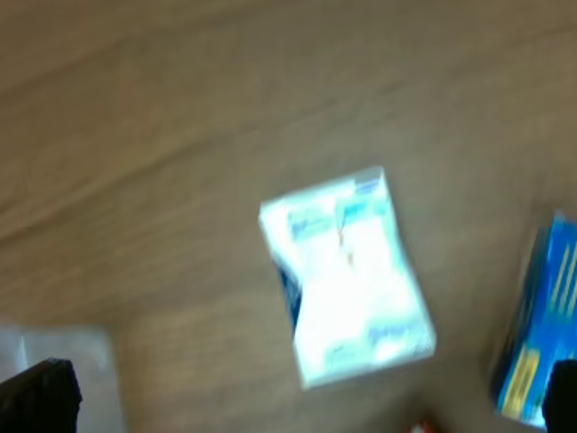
Q: Give me the range from the camera to the surface at (309, 144).
A: ~34.7 cm
Q: I want to know how far the surface at (87, 118) is from the camera.
A: ~38.8 cm
Q: How far does the surface at (464, 314) sit from the surface at (155, 176)?
A: ~23.7 cm
Q: Can you tell how far the surface at (389, 50) is from the camera?
A: ~34.3 cm
Q: Looking at this photo, is the surface at (485, 418) farther from the camera than the surface at (155, 176)? Answer yes or no.
A: no
Q: Find the depth of the surface at (446, 376).
A: ~30.8 cm
Q: what depth is the surface at (464, 314) at
A: ~31.0 cm
